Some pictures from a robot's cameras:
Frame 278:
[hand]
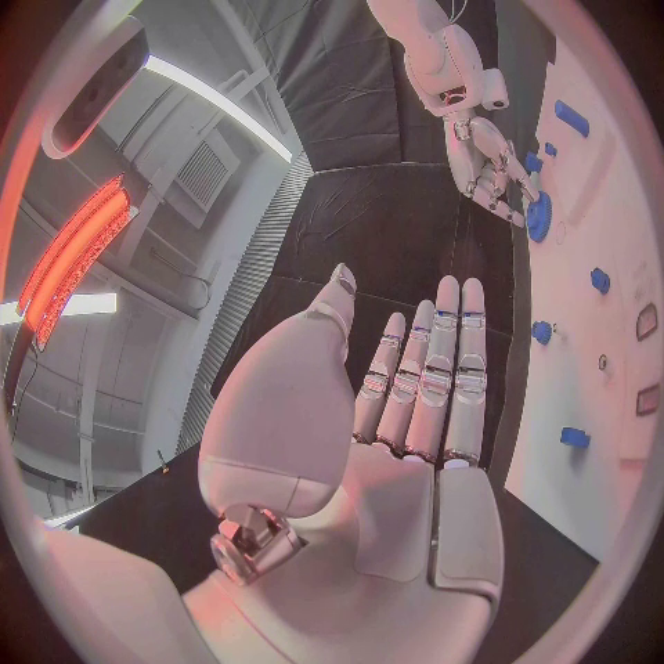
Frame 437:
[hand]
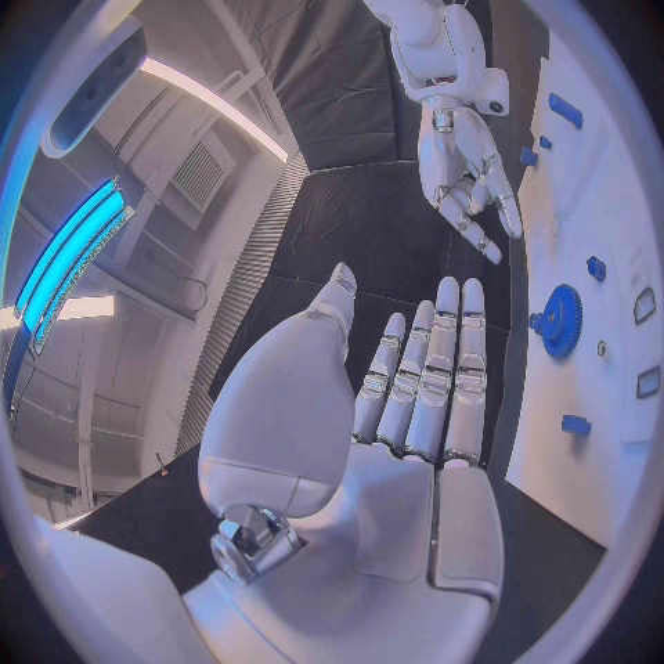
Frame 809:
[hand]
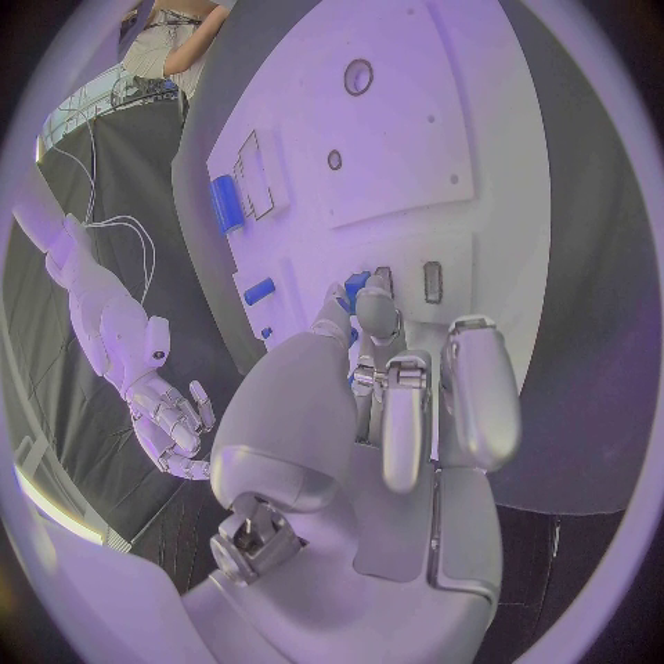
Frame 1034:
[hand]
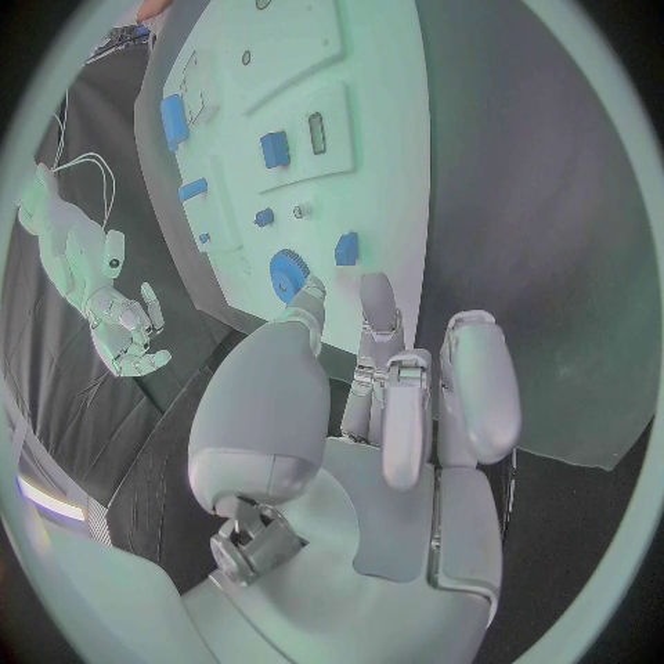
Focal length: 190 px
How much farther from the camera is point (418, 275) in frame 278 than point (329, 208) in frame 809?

61 cm

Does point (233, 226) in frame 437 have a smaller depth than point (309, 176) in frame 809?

No

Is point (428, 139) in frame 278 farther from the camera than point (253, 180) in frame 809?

Yes

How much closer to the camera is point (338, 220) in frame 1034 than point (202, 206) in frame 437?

135 cm

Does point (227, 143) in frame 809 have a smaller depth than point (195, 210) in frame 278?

Yes

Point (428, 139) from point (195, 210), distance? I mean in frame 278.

209 cm

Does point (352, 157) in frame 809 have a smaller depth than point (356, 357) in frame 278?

Yes

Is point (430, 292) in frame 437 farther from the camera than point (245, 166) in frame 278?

No

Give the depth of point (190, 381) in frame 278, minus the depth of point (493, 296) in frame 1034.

111 cm

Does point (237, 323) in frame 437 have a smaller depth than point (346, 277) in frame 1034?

No

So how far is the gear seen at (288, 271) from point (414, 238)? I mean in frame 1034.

13 cm

